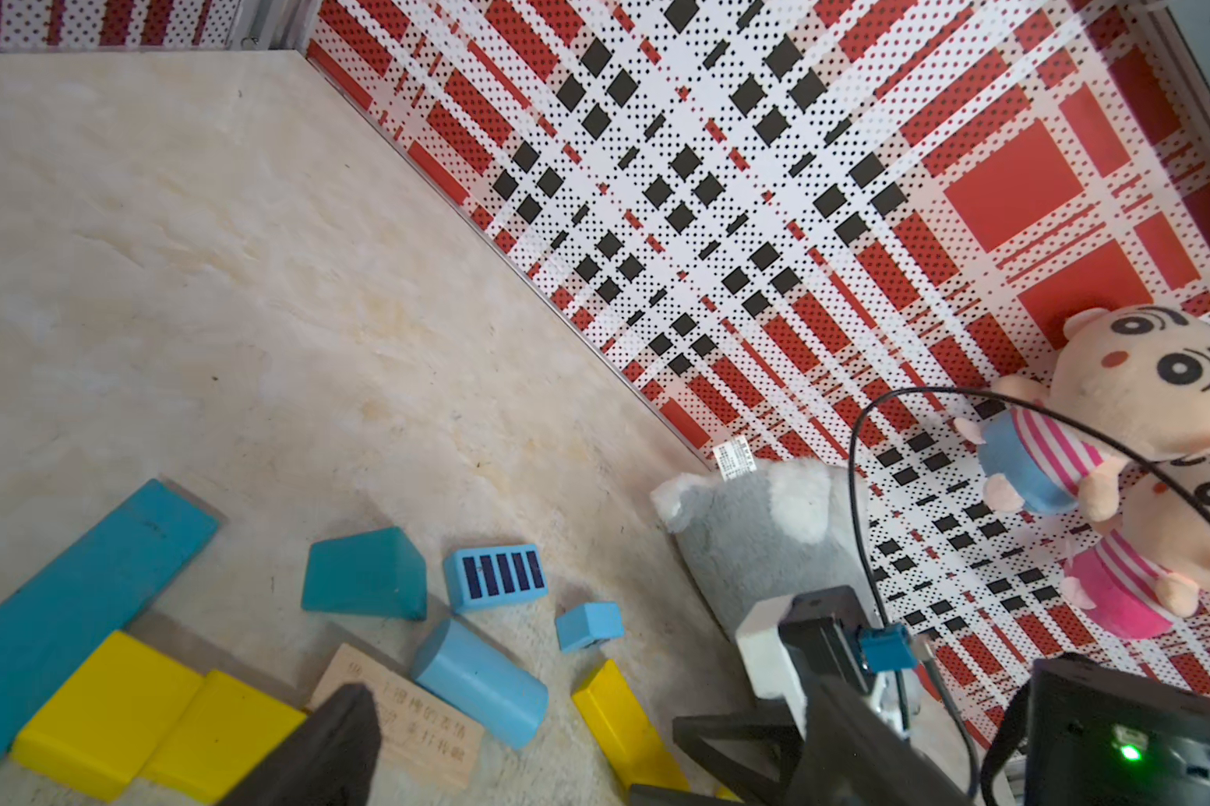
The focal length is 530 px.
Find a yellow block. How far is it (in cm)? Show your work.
Position in the image: (89, 738)
Edges: (63, 684), (153, 751)
Apparent size = √((153 − 63)² + (751 − 684)²) = 112 px
Actual size ≈ 3.0 cm
Distance from the camera = focal length × actual size / apparent size = 530 × 3.0 / 112 = 14.2 cm
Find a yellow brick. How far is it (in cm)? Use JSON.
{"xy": [640, 758], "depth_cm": 28.9}
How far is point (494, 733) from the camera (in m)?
0.242
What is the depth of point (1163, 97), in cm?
37.2
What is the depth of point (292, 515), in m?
0.244
